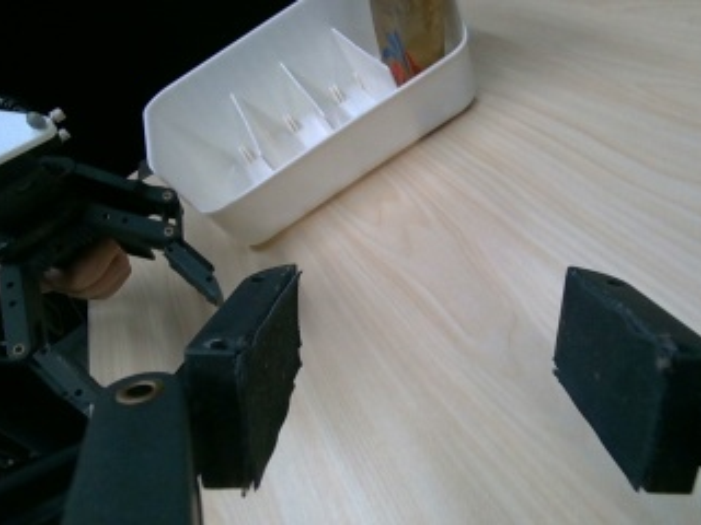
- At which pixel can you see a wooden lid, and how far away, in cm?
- Wooden lid not found.
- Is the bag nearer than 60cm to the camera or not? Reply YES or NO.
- YES.
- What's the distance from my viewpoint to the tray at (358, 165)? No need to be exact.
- 34cm.
